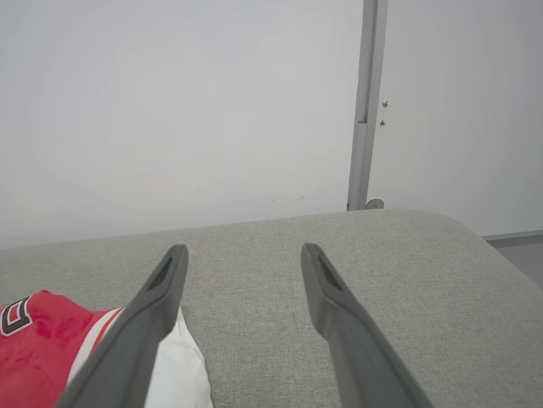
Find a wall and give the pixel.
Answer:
(103, 114)

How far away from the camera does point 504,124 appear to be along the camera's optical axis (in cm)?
71.9

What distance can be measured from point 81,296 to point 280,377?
0.262m

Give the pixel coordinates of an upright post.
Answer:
(366, 114)

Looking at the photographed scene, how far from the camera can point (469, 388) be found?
0.238 meters

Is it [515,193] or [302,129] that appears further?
[515,193]

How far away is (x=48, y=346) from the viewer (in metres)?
0.212

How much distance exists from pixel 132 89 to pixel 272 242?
38.0 centimetres

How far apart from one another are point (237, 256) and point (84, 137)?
1.306 feet

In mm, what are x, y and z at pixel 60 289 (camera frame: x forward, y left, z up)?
(339, 280, -114)

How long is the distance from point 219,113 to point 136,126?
0.163 meters

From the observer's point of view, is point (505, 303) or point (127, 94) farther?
point (127, 94)

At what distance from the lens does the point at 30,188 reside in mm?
529

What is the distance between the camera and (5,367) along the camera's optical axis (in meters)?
0.197

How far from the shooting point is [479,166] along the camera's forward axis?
0.764m

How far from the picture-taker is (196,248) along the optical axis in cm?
40.7

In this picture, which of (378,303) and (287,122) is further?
(287,122)

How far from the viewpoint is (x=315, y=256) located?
0.099 m

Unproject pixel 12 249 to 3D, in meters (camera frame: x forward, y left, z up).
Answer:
(0.440, 0.459, -0.082)
